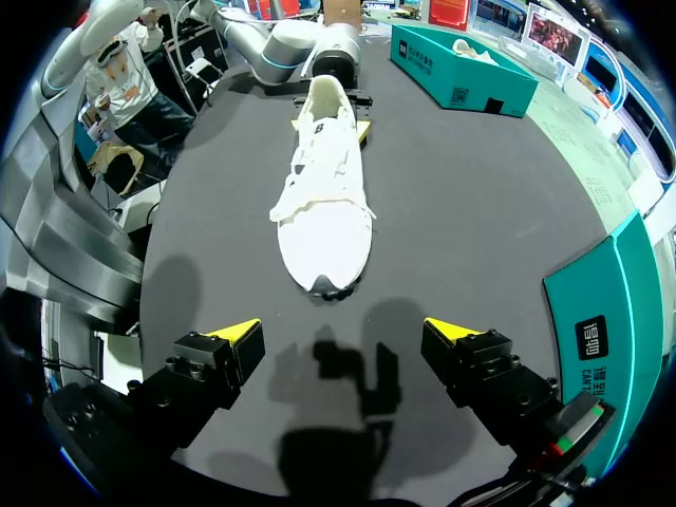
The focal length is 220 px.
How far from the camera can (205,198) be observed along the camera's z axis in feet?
1.052

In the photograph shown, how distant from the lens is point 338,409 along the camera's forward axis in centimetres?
18.8

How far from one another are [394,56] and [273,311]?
0.765 meters

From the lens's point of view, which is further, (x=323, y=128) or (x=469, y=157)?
(x=469, y=157)

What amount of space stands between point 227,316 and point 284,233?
0.423ft

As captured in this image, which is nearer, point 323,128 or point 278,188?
point 323,128

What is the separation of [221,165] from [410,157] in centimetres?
33.3

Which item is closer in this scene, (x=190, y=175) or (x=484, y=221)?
(x=484, y=221)

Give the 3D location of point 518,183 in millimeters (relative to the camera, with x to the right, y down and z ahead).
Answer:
(316, -107, 301)

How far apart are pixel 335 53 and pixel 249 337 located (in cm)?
38.6

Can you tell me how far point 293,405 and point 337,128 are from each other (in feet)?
1.058

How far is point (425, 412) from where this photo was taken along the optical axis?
17.7cm

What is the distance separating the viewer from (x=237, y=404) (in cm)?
18.9

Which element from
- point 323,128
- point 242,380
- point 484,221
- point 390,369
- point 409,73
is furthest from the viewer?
point 409,73

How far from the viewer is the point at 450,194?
11.59 inches

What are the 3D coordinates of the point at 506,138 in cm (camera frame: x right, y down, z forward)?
(36.2, -23.0, 35.7)

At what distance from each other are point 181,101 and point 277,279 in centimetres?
216.7

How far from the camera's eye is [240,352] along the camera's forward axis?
80 mm

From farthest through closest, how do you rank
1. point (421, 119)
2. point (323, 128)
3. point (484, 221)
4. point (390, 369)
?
point (421, 119), point (484, 221), point (323, 128), point (390, 369)

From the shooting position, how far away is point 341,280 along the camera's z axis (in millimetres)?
203

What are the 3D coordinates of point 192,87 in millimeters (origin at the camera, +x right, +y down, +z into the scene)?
(-1360, -1414, 1313)

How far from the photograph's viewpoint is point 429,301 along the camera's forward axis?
0.765ft

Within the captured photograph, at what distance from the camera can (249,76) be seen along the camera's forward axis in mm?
564
